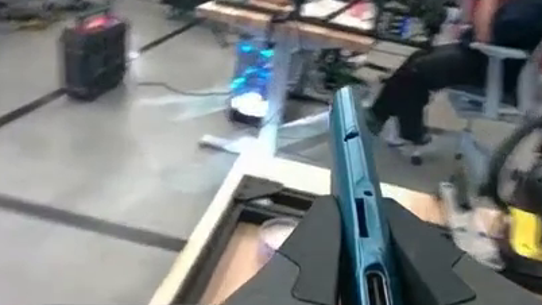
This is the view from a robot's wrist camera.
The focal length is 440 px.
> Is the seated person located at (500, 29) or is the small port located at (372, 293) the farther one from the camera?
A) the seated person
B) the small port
A)
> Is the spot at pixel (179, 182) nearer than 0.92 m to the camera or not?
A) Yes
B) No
B)
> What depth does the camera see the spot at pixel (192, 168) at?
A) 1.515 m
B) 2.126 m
B)
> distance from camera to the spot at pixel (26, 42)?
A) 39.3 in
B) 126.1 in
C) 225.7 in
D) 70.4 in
B)
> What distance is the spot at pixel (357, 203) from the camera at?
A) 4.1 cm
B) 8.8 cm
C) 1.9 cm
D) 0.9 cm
B)
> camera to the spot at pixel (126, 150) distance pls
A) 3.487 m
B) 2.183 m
B)
